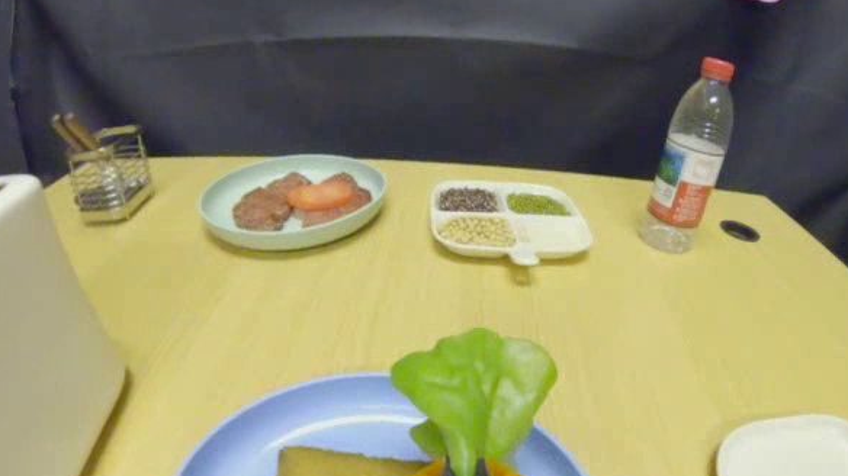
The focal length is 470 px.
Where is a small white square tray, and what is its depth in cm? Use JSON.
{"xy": [553, 237], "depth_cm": 46.3}
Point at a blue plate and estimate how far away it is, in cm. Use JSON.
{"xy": [347, 411], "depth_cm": 23.9}
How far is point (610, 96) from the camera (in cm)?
72.6
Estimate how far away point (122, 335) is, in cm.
27.6
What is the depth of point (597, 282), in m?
0.422
